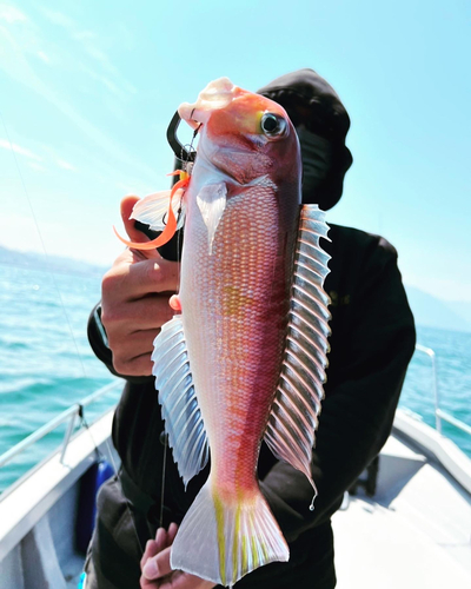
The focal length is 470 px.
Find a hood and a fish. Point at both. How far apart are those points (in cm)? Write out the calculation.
Hood: pixel (319, 121), depth ≈ 71.7 cm
Fish: pixel (239, 329), depth ≈ 33.9 cm
Gap across the image ≈ 31.4 cm
Depth gap = 71.7 - 33.9 = 37.8 cm
Distance = sqrt(gap across the image^2 + depth gap^2) = sqrt(31.4^2 + 37.8^2) = 49.1 cm
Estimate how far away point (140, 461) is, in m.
0.544
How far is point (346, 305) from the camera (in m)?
0.616
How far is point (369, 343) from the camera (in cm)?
55.6
